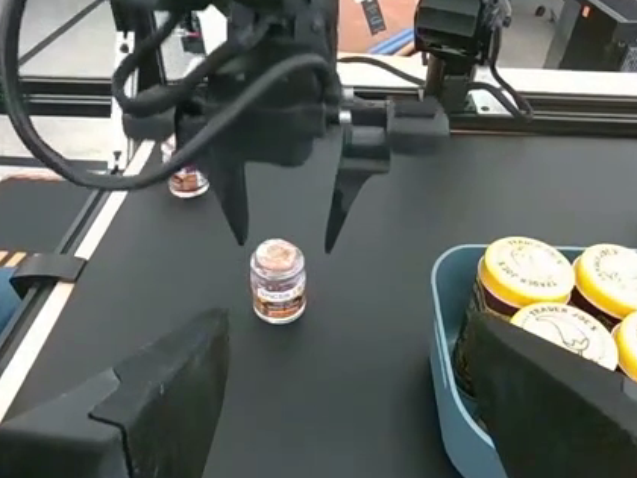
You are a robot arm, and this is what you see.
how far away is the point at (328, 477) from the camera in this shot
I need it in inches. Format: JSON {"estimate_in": 11.6}
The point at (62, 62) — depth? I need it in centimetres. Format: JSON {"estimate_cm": 265.3}
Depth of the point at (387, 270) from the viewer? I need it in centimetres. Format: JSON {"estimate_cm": 42.2}
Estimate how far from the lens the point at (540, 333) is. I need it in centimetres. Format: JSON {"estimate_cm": 23.7}
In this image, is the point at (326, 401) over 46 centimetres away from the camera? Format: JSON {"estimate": false}
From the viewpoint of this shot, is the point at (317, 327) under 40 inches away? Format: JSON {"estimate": true}
